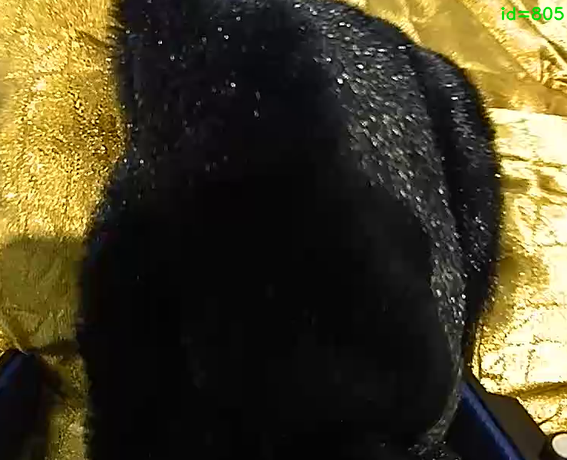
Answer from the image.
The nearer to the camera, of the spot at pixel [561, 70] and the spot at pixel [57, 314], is the spot at pixel [57, 314].
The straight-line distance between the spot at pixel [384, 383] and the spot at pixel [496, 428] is 2.9 cm.
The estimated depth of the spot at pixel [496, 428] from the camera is 7.9 cm.
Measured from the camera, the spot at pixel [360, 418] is 7.3 cm away.
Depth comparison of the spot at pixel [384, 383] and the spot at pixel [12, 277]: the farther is the spot at pixel [12, 277].
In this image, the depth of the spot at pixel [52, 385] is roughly 9.9 cm.
